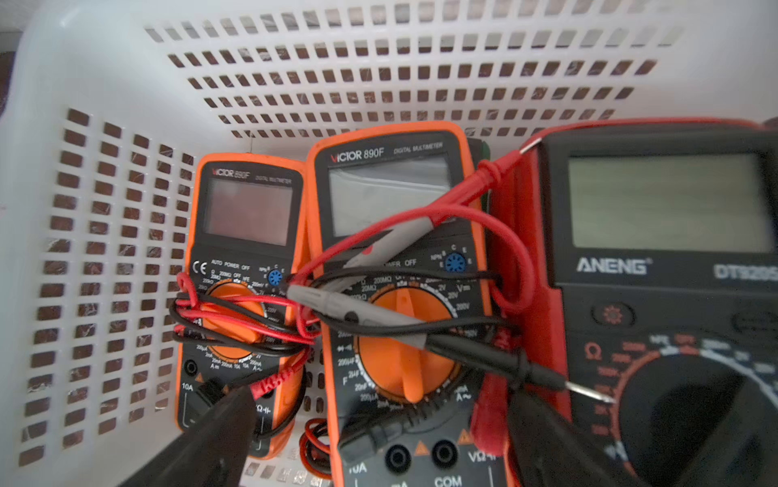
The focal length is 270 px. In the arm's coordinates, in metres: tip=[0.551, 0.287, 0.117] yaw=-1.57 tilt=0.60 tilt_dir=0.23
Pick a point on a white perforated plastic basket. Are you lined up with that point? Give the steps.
White perforated plastic basket: at (147, 83)
Spot straight below the gripper: (387, 381)
Error right in the picture ≈ -0.142 m
Error up in the picture ≈ 0.142 m
Picture right, in the arm's axes = (cos(yaw), sin(yaw)) = (cos(-1.57), sin(-1.57)) = (0.001, -1.000)
Picture up, in the arm's axes = (-sin(yaw), cos(yaw)) = (1.000, 0.001)
Move = error right × picture right + error up × picture up = -0.142 × (0.001, -1.000) + 0.142 × (1.000, 0.001) = (0.142, 0.142) m
New position = tip + move = (0.551, 0.287) + (0.142, 0.142) = (0.693, 0.429) m
Distance to move = √(0.142² + 0.142²) = 0.201 m
Lined up (within 0.02 m)? 0.201 ≥ 0.02, so no
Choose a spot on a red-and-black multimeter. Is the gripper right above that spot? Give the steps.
Red-and-black multimeter: at (638, 207)
Spot straight below the gripper: (387, 381)
Error right in the picture ≈ 0.092 m
Error up in the picture ≈ 0.065 m
Picture right, in the arm's axes = (cos(yaw), sin(yaw)) = (cos(-1.57), sin(-1.57)) = (0.001, -1.000)
Picture up, in the arm's axes = (-sin(yaw), cos(yaw)) = (1.000, 0.001)
Move = error right × picture right + error up × picture up = 0.092 × (0.001, -1.000) + 0.065 × (1.000, 0.001) = (0.065, -0.092) m
New position = tip + move = (0.551, 0.287) + (0.065, -0.092) = (0.616, 0.195) m
Distance to move = √(0.065² + (-0.092)²) = 0.113 m
Lined up (within 0.02 m)? 0.113 ≥ 0.02, so no
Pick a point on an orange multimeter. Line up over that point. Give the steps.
Orange multimeter: at (247, 247)
Spot straight below the gripper: (387, 381)
Error right in the picture ≈ -0.089 m
Error up in the picture ≈ 0.056 m
Picture right, in the arm's axes = (cos(yaw), sin(yaw)) = (cos(-1.57), sin(-1.57)) = (0.001, -1.000)
Picture up, in the arm's axes = (-sin(yaw), cos(yaw)) = (1.000, 0.001)
Move = error right × picture right + error up × picture up = -0.089 × (0.001, -1.000) + 0.056 × (1.000, 0.001) = (0.056, 0.089) m
New position = tip + move = (0.551, 0.287) + (0.056, 0.089) = (0.607, 0.376) m
Distance to move = √(0.056² + 0.089²) = 0.105 m
Lined up before the move (within 0.02 m)? 0.105 ≥ 0.02, so no
